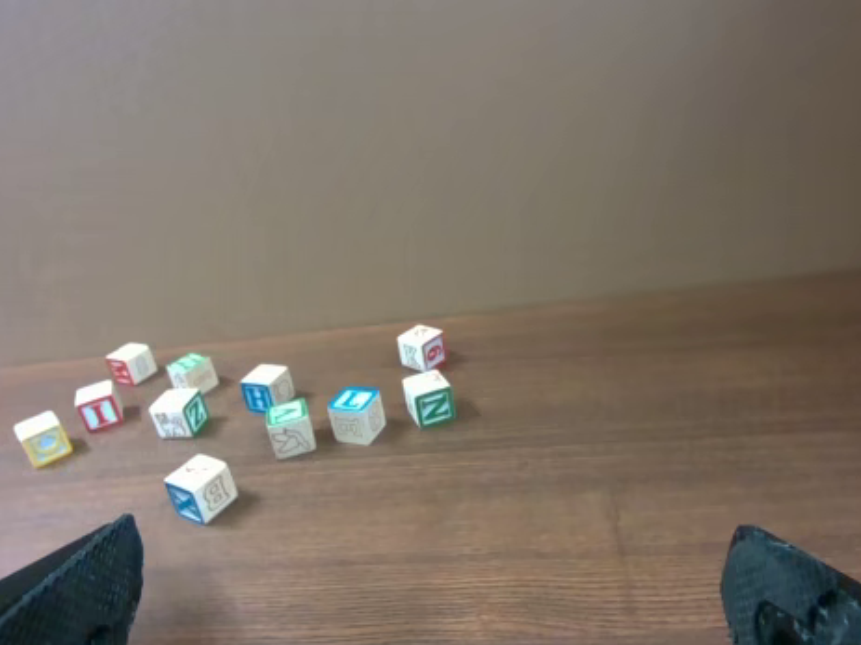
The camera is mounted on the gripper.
Q: Approaching the tree cube @ (201, 486) to sweep it apart from the green-lettered cube @ (428, 389): come at it from the right or left, in camera terms?
A: right
Q: If the photo were rotated 90 degrees clockwise, would the tree cube @ (201, 486) appear above or below the green-lettered cube @ (428, 389)?
A: above
